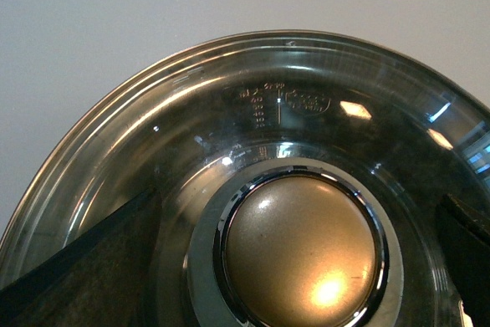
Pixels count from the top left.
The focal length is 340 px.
shift to point the gripper at the beige knob at (x=301, y=256) (centimeters; use signs: + is right and up)	(+0.0, -0.2)
distance from camera to the beige knob at (x=301, y=256) (centimeters)	8.7
